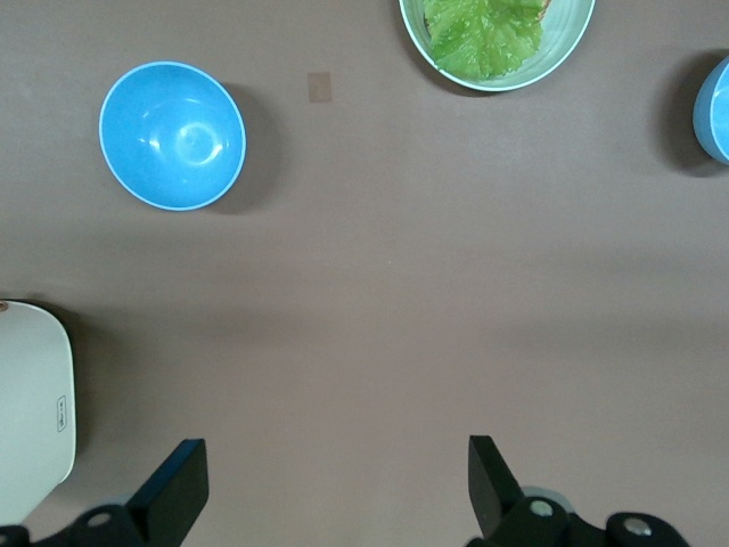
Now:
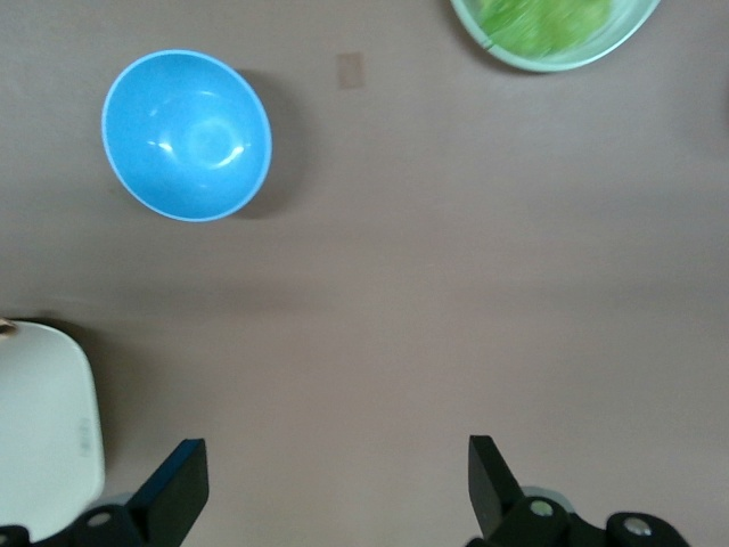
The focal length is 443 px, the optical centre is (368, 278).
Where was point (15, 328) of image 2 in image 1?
[6, 307]
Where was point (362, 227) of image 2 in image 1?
[328, 225]
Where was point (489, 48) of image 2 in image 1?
[439, 70]
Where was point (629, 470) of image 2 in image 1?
[579, 467]
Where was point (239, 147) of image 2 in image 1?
[219, 148]
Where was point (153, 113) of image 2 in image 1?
[144, 115]
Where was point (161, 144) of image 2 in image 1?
[150, 142]
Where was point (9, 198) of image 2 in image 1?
[10, 188]
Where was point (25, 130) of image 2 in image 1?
[30, 128]
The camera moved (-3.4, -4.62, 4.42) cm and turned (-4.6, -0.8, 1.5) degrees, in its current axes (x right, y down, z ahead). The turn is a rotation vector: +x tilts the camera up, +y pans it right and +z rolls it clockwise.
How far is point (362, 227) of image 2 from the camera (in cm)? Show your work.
Same point in image 1: (328, 225)
Lens distortion: small
Without the rotation = (328, 225) rotated by (4.6, 0.8, -1.5) degrees = (332, 190)
Disparity in y = 190 - 227 = -37 px
Pixels from centre = 190 - 278 = -88 px
Depth = (focal length * move down - pixels from centre * move ahead) / disparity = (443 * (-4.62) - (-88) * 4.42) / (-37) = (-2046.66 - (-388.96)) / (-37) = -1657.7 / (-37) = 44.8 cm
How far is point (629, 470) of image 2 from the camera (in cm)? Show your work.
Same point in image 1: (579, 467)
Lens distortion: small
Without the rotation = (579, 467) rotated by (4.6, 0.8, -1.5) degrees = (585, 422)
Disparity in y = 422 - 470 = -48 px
Pixels from centre = 422 - 278 = 144 px
Depth = (focal length * move down - pixels from centre * move ahead) / disparity = (443 * (-4.62) - 144 * 4.42) / (-48) = (-2046.66 - 636.48) / (-48) = -2683.14 / (-48) = 55.9 cm
